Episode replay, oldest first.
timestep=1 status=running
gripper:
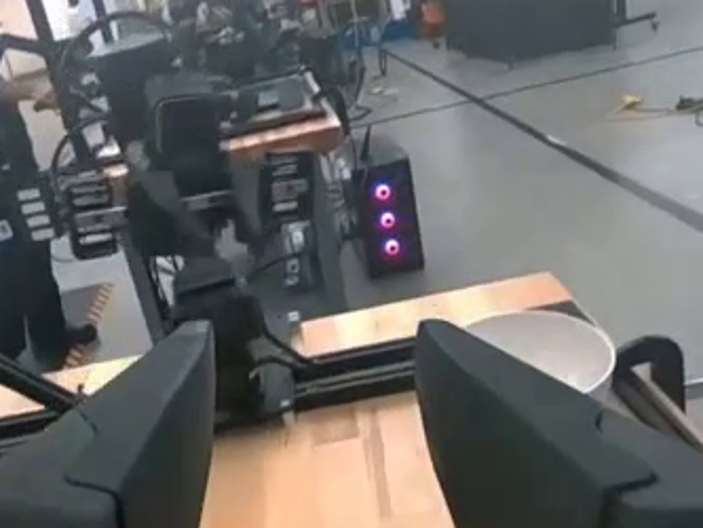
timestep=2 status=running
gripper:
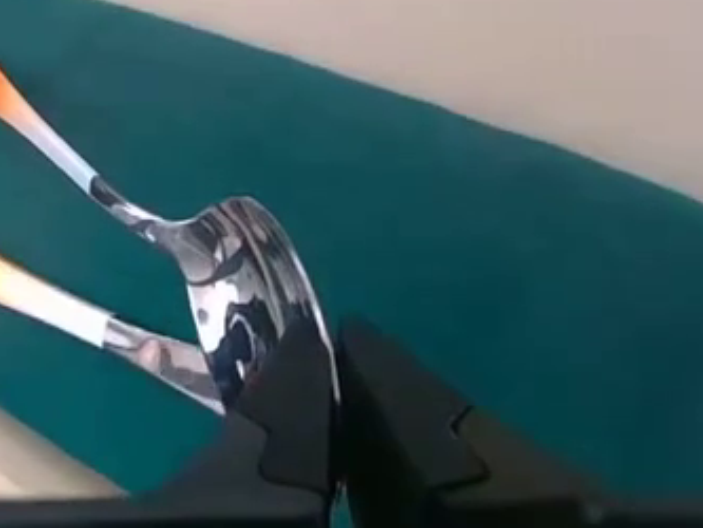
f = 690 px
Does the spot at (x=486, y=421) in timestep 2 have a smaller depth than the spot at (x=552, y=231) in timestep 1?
yes
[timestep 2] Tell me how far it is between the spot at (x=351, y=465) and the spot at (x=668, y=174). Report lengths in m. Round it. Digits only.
0.1
